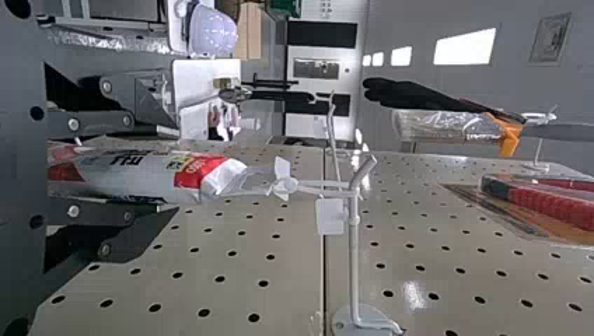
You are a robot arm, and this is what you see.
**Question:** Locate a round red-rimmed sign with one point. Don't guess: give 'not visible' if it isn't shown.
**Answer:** not visible

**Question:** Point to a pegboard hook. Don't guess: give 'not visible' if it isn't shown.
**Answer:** (350,210)

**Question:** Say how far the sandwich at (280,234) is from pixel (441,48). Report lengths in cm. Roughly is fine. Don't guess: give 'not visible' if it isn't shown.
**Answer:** not visible

